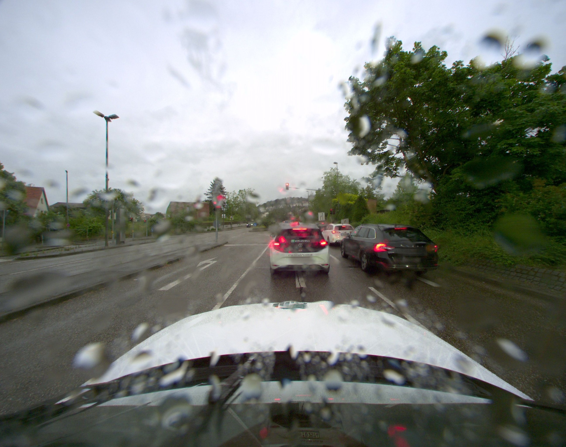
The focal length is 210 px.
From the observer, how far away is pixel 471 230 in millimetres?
8377

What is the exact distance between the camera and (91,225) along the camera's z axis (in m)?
32.5

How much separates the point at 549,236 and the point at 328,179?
1934 inches

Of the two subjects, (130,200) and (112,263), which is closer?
(112,263)

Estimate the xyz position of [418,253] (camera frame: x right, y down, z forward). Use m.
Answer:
(3.36, 0.78, 5.39)

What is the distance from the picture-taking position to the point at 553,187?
646 cm

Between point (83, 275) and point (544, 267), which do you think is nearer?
point (544, 267)

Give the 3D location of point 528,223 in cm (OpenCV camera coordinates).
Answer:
(730, 3, 641)

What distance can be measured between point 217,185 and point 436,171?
253 feet

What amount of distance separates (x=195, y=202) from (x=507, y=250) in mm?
82282

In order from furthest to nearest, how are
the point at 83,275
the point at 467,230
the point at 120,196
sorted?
the point at 120,196
the point at 467,230
the point at 83,275

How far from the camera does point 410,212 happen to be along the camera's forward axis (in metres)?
11.5

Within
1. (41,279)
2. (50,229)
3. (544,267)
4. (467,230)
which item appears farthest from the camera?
(50,229)

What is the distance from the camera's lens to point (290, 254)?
579cm

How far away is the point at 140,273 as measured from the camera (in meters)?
6.48

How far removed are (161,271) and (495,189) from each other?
487 inches

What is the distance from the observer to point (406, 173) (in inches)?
577

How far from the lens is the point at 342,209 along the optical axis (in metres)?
30.4

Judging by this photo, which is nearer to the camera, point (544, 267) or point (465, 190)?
point (544, 267)

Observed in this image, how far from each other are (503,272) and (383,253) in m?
3.19

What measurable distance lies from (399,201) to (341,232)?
13282mm

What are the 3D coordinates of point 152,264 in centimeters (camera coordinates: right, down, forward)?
(-481, 148, 755)

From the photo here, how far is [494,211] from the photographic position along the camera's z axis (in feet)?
25.7
